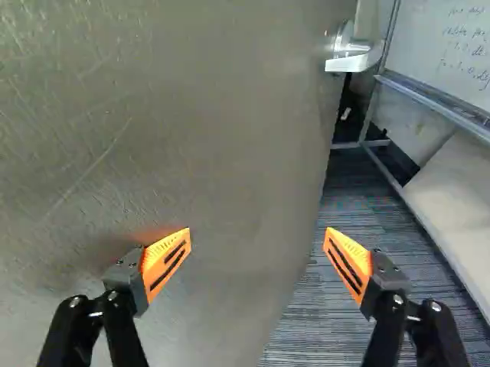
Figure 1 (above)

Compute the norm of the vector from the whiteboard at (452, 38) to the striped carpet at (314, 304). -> approx. 55.3 inches
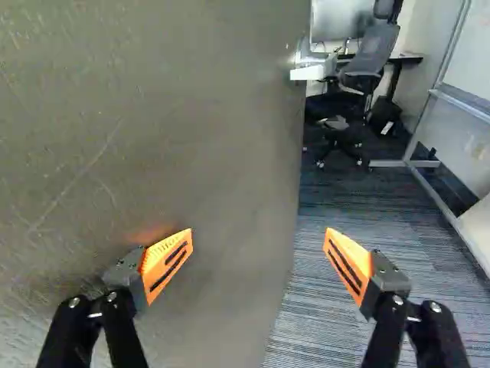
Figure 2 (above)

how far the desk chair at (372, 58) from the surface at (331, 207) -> approx. 47.5 inches
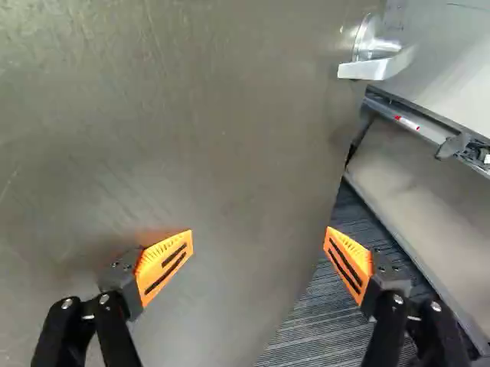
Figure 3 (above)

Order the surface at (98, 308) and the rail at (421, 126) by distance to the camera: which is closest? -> the surface at (98, 308)
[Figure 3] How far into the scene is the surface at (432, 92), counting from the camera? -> approx. 25.8 inches
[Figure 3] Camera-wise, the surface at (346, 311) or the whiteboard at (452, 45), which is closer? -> the whiteboard at (452, 45)
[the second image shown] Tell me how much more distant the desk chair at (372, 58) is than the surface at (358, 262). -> approx. 49.7 inches
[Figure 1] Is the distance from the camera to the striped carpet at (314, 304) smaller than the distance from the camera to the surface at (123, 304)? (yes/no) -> no
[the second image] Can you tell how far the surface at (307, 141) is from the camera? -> approx. 88.4 inches
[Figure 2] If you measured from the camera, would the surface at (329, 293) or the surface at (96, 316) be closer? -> the surface at (96, 316)
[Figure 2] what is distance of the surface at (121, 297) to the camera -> approx. 4.1 inches
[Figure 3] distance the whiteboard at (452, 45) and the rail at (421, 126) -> approx. 10.3 inches
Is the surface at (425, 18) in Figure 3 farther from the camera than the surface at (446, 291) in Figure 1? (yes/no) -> no
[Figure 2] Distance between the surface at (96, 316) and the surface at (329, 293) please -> approx. 42.4 inches
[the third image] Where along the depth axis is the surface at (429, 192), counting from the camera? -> approx. 34.3 inches
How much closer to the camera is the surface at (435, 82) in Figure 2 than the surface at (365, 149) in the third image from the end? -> 19.7 inches
